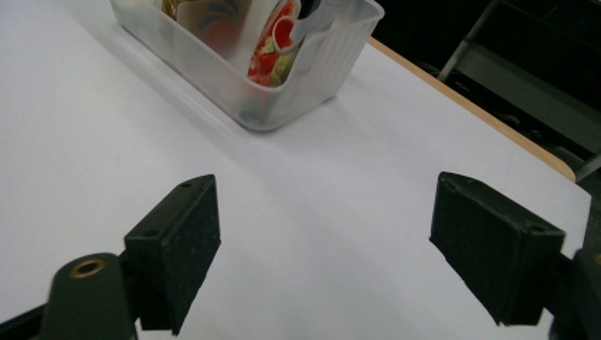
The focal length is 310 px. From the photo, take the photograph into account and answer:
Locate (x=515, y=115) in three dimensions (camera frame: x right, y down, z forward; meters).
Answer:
(1.311, -0.332, 1.863)

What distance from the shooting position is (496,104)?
1857 mm

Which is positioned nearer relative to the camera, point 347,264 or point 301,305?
point 301,305

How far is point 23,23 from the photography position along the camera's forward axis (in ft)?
0.895

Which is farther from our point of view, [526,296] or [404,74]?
[404,74]

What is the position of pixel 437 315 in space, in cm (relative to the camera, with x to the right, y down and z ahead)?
(8.8, 9.3, 19.7)

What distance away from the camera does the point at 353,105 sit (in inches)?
12.84

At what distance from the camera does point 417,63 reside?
6.694 feet

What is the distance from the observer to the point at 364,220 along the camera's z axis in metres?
0.231

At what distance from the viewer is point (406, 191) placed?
0.263 meters

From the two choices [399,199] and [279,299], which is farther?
[399,199]

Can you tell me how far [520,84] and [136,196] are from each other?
175.8 centimetres

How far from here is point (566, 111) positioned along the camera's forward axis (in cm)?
139.0

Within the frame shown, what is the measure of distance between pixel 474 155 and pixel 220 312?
298 millimetres

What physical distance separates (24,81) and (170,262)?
25.9 cm

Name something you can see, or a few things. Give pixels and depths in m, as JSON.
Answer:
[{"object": "tub", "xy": [284, 91], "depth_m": 0.225}]

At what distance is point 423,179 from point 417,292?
112 mm

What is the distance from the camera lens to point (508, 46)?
158.4cm
